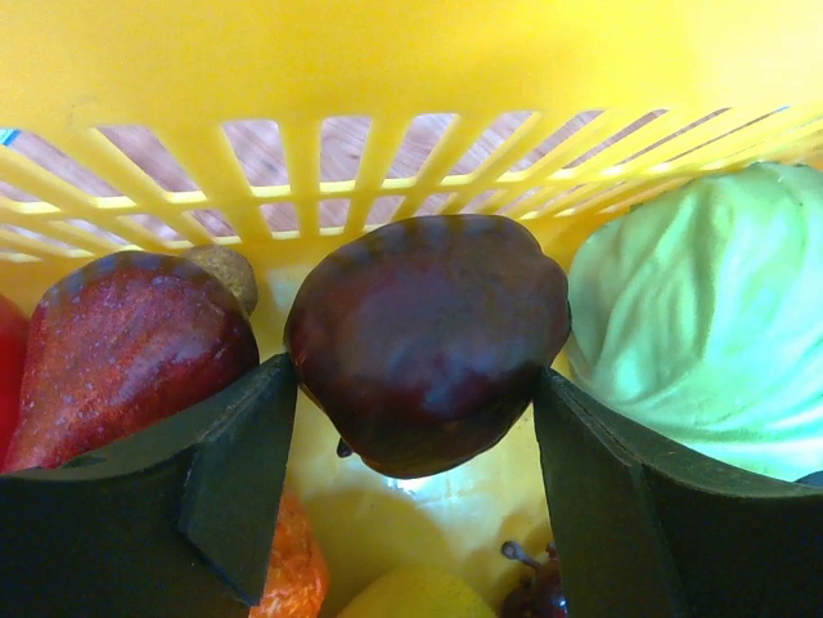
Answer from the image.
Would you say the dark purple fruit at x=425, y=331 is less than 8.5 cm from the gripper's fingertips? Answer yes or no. Yes
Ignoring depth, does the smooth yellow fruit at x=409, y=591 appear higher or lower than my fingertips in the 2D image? Lower
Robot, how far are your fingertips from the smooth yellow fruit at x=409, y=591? Approx. 0.07 m
